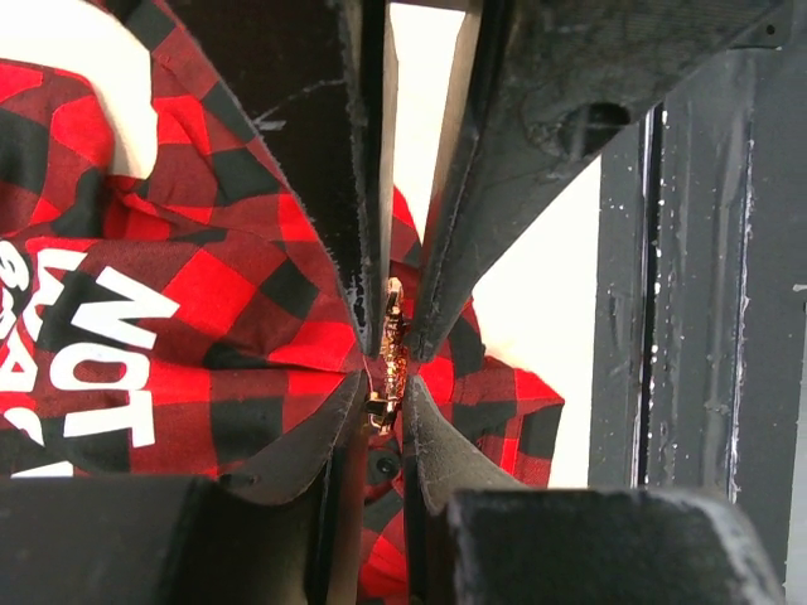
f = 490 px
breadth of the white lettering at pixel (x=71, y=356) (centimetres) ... 2.0
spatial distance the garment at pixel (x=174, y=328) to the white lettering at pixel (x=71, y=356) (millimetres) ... 46
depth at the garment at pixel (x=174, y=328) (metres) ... 0.248
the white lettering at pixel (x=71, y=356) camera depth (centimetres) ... 21.4
